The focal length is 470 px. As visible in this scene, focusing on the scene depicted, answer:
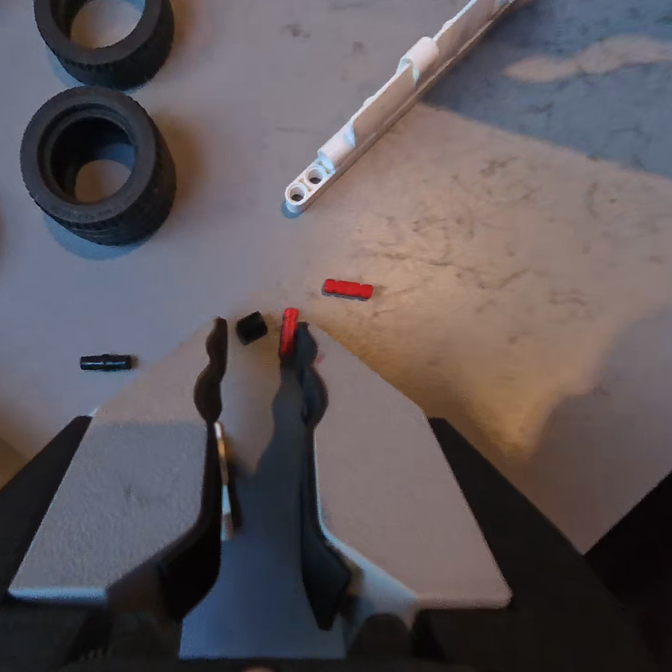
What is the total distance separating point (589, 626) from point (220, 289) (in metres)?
0.129

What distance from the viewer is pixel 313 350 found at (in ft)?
0.385

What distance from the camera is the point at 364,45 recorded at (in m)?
0.169

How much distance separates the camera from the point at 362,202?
164 mm

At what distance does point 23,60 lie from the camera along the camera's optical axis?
0.157m

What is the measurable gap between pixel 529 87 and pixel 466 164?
0.104 ft

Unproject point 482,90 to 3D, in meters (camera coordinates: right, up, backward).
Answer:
(0.044, 0.079, -0.171)

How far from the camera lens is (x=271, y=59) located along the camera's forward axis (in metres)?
0.165

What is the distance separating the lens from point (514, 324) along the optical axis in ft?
0.538

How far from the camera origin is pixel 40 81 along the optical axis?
15.6 cm

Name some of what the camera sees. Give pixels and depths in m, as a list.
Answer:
- small black bush [251,328]: 0.153 m
- table [493,294]: 0.164 m

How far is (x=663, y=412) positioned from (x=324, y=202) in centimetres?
12.6

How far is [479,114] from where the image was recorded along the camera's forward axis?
17.0 centimetres

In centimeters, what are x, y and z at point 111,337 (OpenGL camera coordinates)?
(-7.8, -0.1, -15.1)

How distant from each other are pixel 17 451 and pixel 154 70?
0.453 ft
